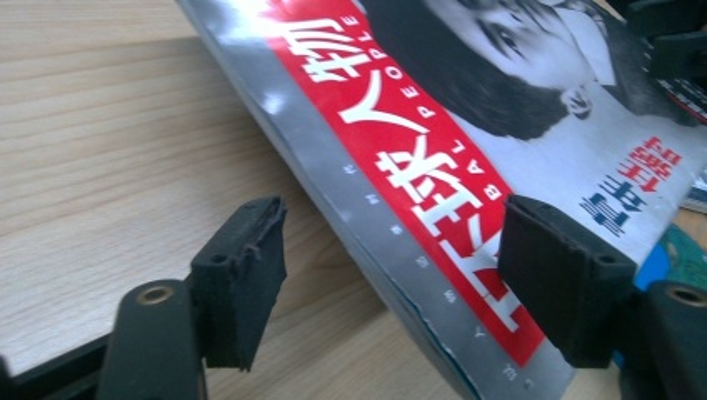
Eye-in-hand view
Note to self: check how much farther pixel (631, 112) is from the camera than pixel (332, 164). No need to be exact. Spell it out.
Eight centimetres

Taking depth into account, what's the distance between pixel (95, 155) and pixel (631, 112)? No need to be exact. Spell it out.
Twenty-five centimetres

Is pixel (95, 155) in excess of 5.5 centimetres from the lens? True or false?
True

Distance of pixel (382, 17) from the lens? No need to be exact. Spell it out.
Fifteen centimetres

Between pixel (332, 164) and pixel (556, 287), how far is it? No need to be exact. Spell it out.
Six centimetres

Hey, which is nearer the camera, pixel (254, 94) or pixel (556, 287)?
Pixel (556, 287)

